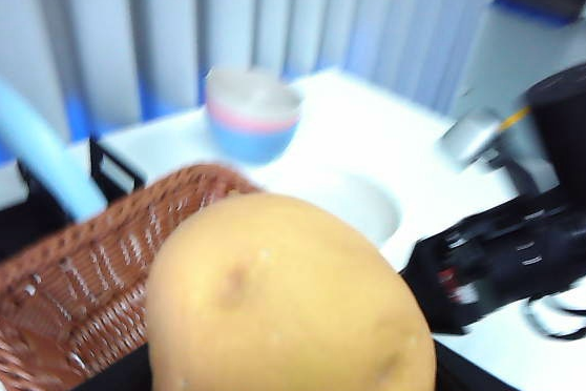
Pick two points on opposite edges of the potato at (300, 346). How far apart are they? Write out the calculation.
Physical size ≈ 5.5 cm
Edge pixels: (149, 346), (434, 346)
Size in the image = 434 - 149 = 285 px
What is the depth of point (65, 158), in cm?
45.8
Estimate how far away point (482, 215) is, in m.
0.305
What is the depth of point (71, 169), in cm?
46.6
